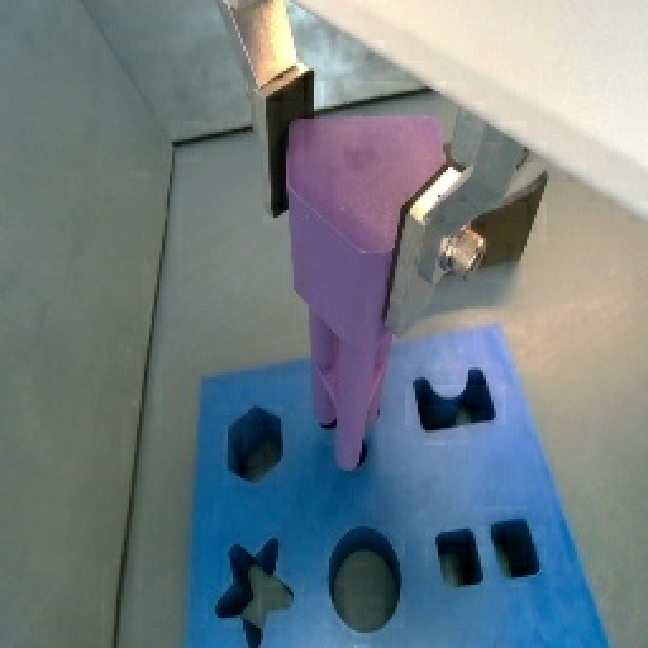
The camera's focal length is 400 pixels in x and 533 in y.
(1) Pixel column 365, row 388: less than 360 millimetres from camera?
Solution: yes
(2) Distance between pixel column 254, row 527 and pixel column 67, row 408 please
Solution: approx. 164 millimetres
(3) How far away from the viewer does pixel column 67, row 408 sit?
Solution: approx. 298 millimetres
(4) State how much farther from the camera pixel column 39, row 454 is than pixel column 583, row 578.
Solution: approx. 54 millimetres
(5) depth of pixel column 254, row 527
Solution: approx. 251 millimetres
(6) Looking at this photo, what's the depth of pixel column 537, row 449?
Solution: approx. 253 millimetres
